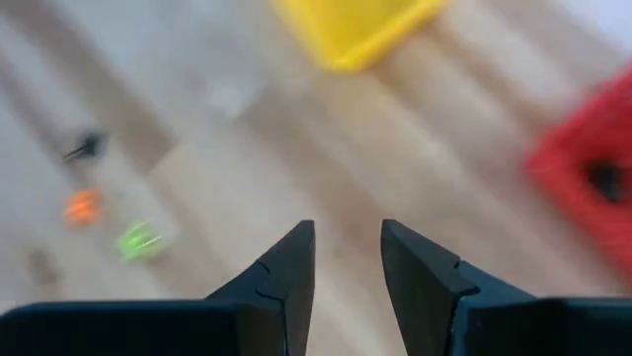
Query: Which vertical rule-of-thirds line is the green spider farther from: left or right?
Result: right
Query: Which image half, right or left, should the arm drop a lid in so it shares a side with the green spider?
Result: left
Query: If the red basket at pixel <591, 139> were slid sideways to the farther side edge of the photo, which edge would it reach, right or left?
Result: left
